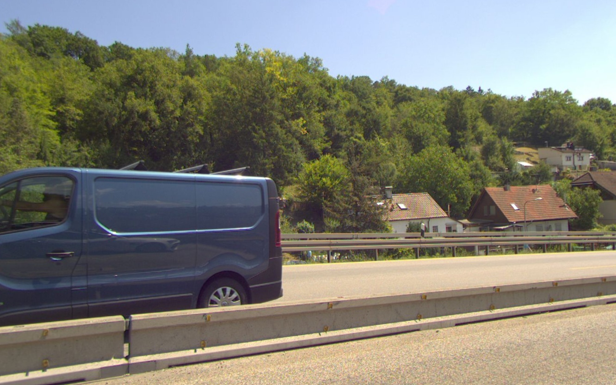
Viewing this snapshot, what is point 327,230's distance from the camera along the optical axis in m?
6.57

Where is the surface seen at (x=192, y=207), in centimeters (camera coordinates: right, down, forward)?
(-141, 17, 548)

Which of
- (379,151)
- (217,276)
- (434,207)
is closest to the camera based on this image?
(217,276)

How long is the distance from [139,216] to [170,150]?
67.7m

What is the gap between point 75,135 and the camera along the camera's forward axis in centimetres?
6508

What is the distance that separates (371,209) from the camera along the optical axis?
4368cm

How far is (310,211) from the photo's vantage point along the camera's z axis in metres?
6.44

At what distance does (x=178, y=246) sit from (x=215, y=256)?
51cm

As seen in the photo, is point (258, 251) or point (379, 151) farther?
point (379, 151)

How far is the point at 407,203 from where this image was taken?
57344 mm

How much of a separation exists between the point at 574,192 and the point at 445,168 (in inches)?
683

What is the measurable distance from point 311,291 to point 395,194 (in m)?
53.2

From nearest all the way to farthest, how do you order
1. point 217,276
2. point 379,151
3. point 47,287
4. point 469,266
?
point 47,287 → point 217,276 → point 469,266 → point 379,151

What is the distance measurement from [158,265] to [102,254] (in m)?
0.64

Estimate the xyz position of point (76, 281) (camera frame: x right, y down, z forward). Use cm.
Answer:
(-249, 92, 473)

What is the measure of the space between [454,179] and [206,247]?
220 ft

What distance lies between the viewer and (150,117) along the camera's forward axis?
2546 inches

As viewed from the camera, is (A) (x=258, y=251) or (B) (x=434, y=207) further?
(B) (x=434, y=207)

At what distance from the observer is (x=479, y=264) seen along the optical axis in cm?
1392

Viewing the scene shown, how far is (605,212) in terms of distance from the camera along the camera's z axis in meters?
66.0

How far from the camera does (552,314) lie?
733 cm

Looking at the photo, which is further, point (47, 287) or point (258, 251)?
point (258, 251)

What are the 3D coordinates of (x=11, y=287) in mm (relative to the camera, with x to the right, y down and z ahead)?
(-2966, 908, 4377)
